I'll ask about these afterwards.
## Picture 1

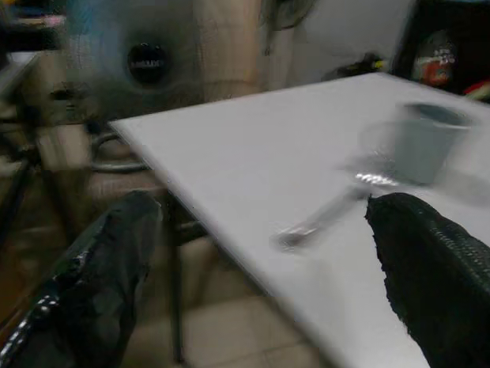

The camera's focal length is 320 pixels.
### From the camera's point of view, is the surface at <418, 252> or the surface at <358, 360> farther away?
The surface at <358, 360>.

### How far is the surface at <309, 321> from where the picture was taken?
0.231 m.

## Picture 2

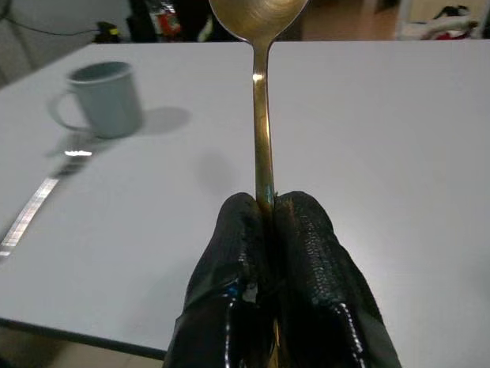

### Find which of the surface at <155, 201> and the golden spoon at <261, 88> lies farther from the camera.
The surface at <155, 201>.

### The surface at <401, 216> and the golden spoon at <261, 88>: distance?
0.226 m.

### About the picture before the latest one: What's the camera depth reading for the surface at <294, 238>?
0.300 m.

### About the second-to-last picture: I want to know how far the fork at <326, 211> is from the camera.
0.334 m.

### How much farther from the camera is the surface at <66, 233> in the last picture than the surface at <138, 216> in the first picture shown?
0.222 m.

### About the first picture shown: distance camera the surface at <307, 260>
0.278 m.

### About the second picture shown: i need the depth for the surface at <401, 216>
0.290 m.

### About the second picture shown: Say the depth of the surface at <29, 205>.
0.344 m.

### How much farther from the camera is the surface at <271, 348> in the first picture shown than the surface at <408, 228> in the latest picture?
0.598 m.

